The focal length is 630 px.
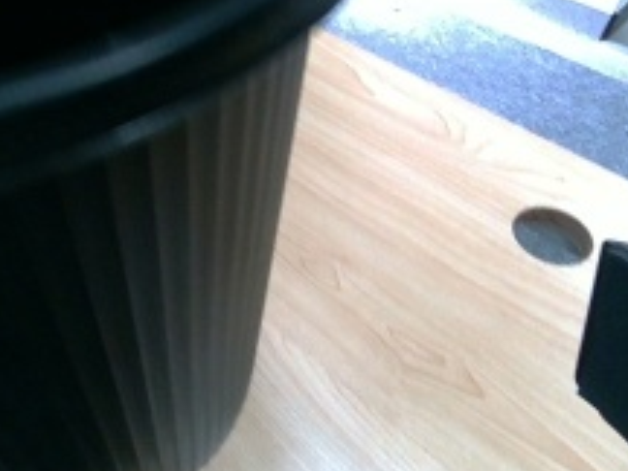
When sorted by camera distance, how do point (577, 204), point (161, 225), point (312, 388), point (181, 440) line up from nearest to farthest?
point (161, 225)
point (181, 440)
point (312, 388)
point (577, 204)

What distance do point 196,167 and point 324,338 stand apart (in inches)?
9.94

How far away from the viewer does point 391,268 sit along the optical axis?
0.41 meters

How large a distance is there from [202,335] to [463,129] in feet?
1.18

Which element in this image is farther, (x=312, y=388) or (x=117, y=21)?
(x=312, y=388)

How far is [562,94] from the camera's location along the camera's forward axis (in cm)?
159.2

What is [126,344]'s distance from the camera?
17.0 cm

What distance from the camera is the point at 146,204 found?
0.435 ft

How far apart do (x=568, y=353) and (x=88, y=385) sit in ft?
0.97

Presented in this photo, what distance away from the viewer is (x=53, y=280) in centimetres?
13.4

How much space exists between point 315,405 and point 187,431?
10.5 cm

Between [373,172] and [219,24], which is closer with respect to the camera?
[219,24]

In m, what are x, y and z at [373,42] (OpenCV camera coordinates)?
(0.148, -0.503, 1.678)

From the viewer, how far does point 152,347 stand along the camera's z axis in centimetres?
18.2

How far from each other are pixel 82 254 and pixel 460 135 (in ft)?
1.35

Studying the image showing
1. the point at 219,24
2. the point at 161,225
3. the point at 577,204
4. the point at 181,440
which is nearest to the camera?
the point at 219,24

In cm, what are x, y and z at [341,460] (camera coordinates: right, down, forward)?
(1.3, 11.5, 33.1)

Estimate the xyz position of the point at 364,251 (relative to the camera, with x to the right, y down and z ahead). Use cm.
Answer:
(3.1, 1.0, 42.1)

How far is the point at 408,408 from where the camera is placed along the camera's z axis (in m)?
0.35

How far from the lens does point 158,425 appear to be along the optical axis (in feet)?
0.76

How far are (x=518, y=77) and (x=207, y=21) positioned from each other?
1633 millimetres

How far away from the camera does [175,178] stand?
0.13m

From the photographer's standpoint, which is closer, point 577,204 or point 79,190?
point 79,190
